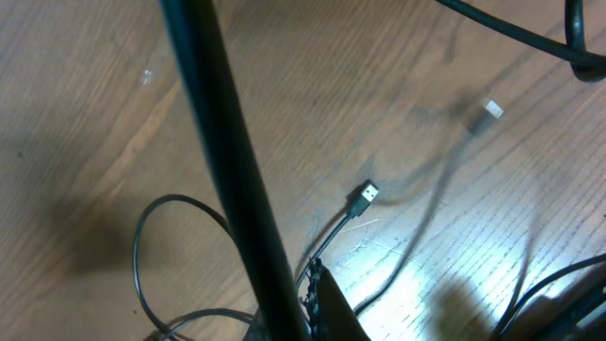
Which one is deeper in the image, the spot at pixel 284,14 or the spot at pixel 65,138?
a: the spot at pixel 65,138 b: the spot at pixel 284,14
a
what is distance between the spot at pixel 65,138 and the spot at pixel 243,56
a: 22.8 centimetres b: 49.3 centimetres
a
What's the length of the vector from the spot at pixel 284,14 to the spot at pixel 258,88?
a: 2.9 centimetres b: 7.0 centimetres c: 4.5 centimetres d: 11.0 centimetres
b
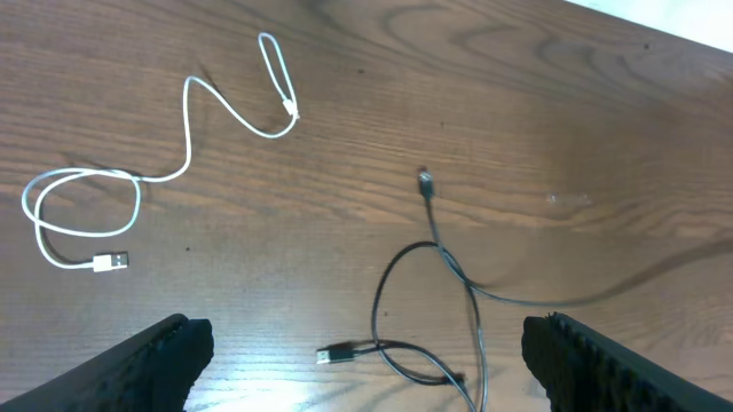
Which one is deeper in the image, the spot at pixel 389,215 or the spot at pixel 219,301?
a: the spot at pixel 219,301 b: the spot at pixel 389,215
b
what is distance between the spot at pixel 412,234 and the spot at pixel 389,215
a: 3.6 centimetres b: 1.7 centimetres
a
What's the length of the vector from the spot at pixel 261,121 to the spot at pixel 250,284?
a: 41.7 centimetres b: 26.8 centimetres c: 17.2 centimetres
c
